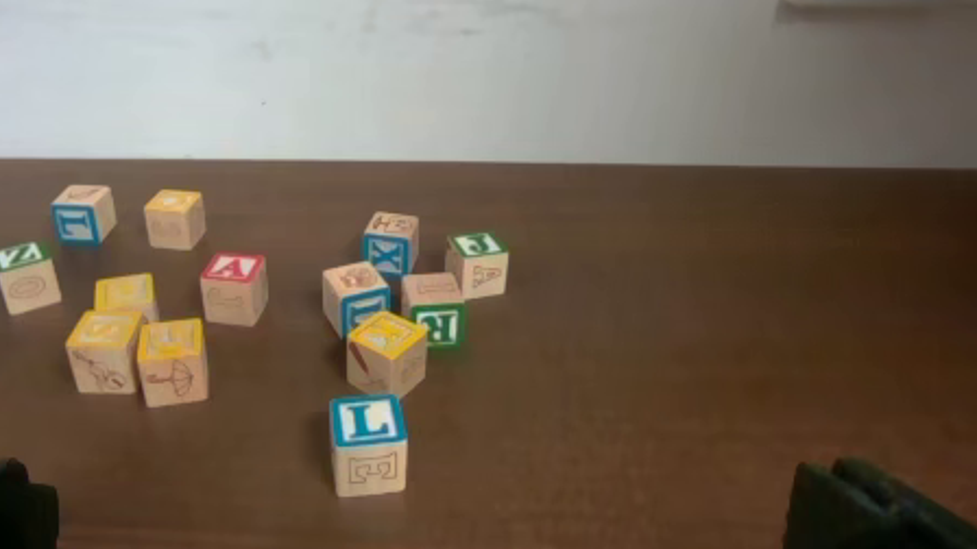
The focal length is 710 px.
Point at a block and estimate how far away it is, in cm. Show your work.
Location: (369, 419)
Edges: (367, 397), (371, 493)
Size in pixels = √((371 − 367)² + (493 − 397)²) = 96 px
True size ≈ 4.1 cm
Depth = focal length × true size ÷ size in pixels = 710 × 4.1 ÷ 96 = 30.3 cm
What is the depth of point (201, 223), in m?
0.50
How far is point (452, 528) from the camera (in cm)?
29.4
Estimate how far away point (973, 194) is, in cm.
59.3
